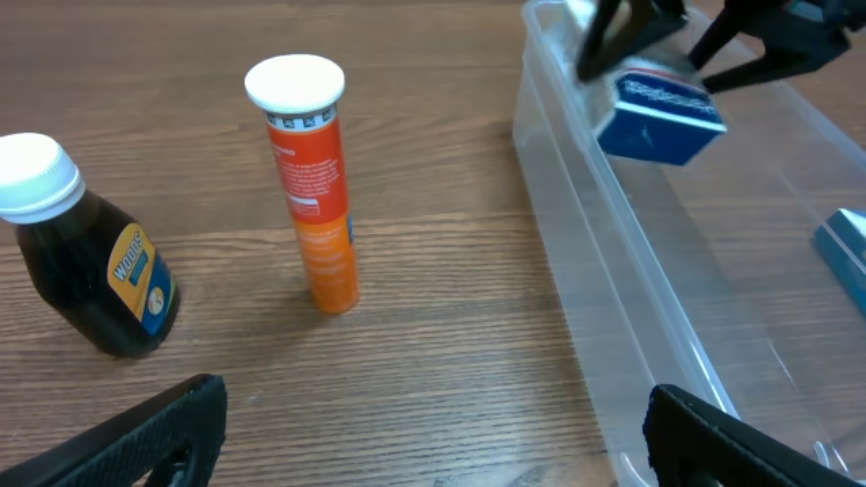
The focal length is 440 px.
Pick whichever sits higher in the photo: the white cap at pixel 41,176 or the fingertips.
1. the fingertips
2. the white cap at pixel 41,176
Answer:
2
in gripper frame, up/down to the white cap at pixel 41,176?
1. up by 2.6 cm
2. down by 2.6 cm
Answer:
1
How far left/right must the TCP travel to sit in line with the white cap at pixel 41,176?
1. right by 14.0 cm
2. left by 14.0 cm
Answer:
2
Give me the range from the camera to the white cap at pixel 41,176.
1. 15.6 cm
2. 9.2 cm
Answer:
1
